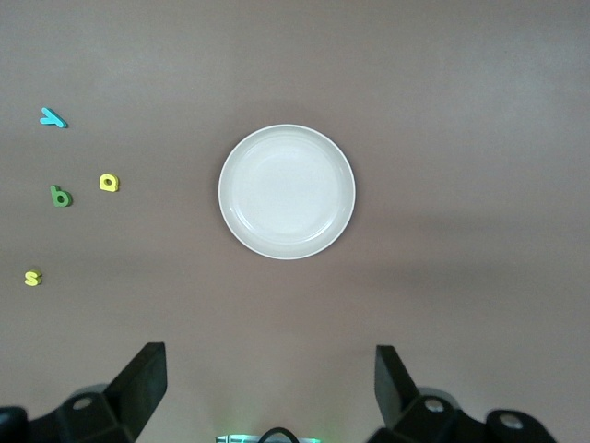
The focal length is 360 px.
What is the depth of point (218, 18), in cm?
48.1
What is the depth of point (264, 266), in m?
0.570
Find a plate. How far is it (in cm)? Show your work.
Position in the image: (288, 179)
Endpoints: (218, 191), (354, 191)
Span in the image = 354 − 218 = 136 px
Actual span ≈ 19.7 cm
Distance from the camera = focal length × actual span / span in the image = 360 × 19.7 / 136 = 52.1 cm
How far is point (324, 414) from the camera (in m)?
0.642
